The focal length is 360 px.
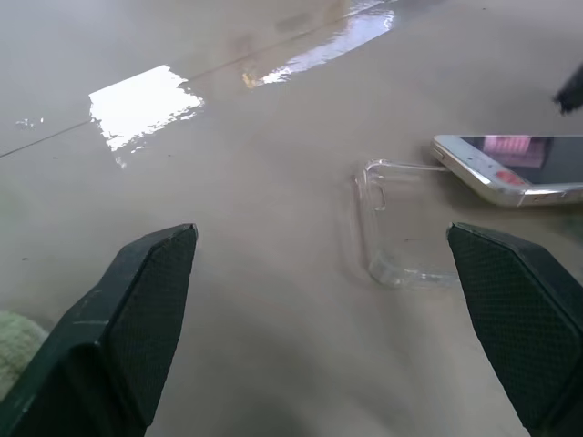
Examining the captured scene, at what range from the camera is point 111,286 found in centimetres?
6.3

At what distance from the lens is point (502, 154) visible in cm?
16.1

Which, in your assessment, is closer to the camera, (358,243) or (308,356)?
(308,356)

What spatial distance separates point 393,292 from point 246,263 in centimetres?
5.4

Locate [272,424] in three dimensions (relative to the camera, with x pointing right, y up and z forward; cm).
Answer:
(-0.5, -5.8, 10.1)

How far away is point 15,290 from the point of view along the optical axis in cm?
12.0

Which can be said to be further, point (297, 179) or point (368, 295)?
point (297, 179)

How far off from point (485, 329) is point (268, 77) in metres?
0.182

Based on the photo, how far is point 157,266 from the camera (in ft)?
0.239

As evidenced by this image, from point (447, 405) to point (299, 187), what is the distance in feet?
0.321

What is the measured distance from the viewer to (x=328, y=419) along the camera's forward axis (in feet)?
0.342

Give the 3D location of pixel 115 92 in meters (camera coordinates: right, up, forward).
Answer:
(-0.099, 0.072, 0.198)

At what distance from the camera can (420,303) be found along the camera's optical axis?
5.00 inches

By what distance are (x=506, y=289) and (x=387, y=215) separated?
79 millimetres

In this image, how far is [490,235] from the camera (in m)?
0.084

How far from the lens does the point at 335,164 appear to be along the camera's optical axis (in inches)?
6.64

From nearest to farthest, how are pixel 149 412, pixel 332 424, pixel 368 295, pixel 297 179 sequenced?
pixel 149 412
pixel 332 424
pixel 368 295
pixel 297 179

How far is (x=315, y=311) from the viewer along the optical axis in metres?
0.124

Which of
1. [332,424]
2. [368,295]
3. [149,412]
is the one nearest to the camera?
[149,412]

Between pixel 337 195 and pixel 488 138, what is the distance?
0.080 meters

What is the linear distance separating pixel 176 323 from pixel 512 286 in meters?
0.073

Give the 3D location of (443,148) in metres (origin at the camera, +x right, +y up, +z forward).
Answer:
(0.070, 0.033, 0.165)

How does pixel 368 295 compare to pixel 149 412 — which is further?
pixel 368 295
